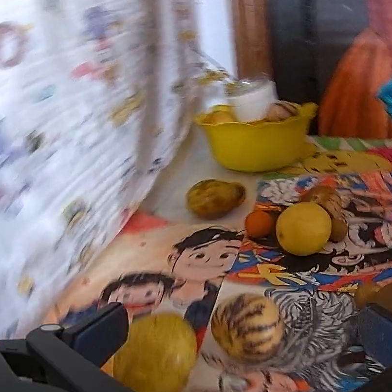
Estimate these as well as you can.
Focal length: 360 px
What's the biggest dimension of the greenish fruit @ (x=213, y=197)? 0.077m or so.
Please check if the greenish fruit @ (x=213, y=197)'s width goes beyond 0.1m. no
The rough yellow-green fruit @ (x=155, y=358) and the yellow bowl @ (x=257, y=143): distance? My estimate is 0.420m.
Quick one: the rough yellow-green fruit @ (x=155, y=358) or the greenish fruit @ (x=213, y=197), which is farther out from the camera? I think the greenish fruit.
Of the yellow bowl @ (x=257, y=143) and the striped fruit @ (x=248, y=333), which is a longer way from the camera? The yellow bowl, by depth.
